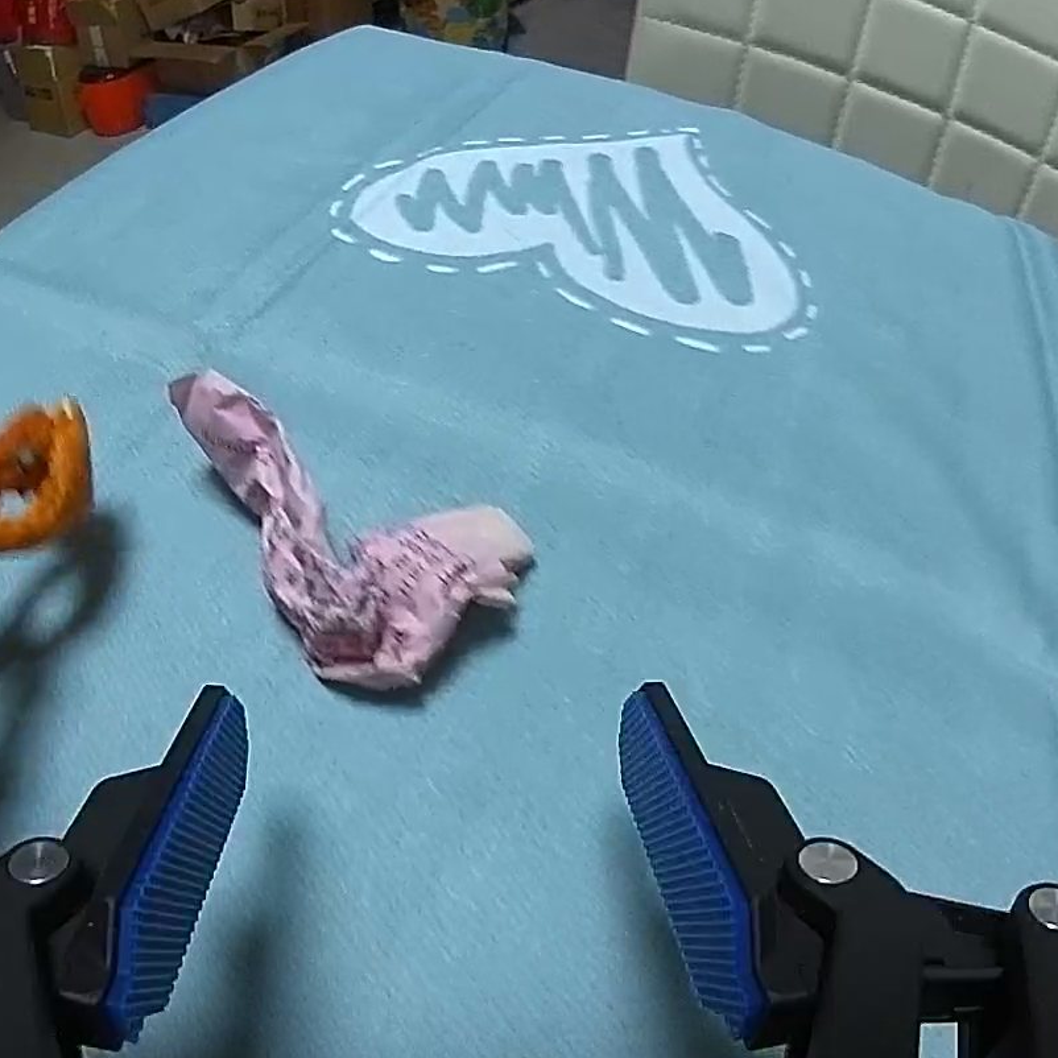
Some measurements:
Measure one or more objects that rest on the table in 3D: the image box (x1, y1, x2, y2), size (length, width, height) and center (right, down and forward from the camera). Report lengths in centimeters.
1. pink crumpled paper: [169, 371, 533, 690]; [8.2, 4.4, 2.8]; [-4.3, 0.3, 16.1] cm

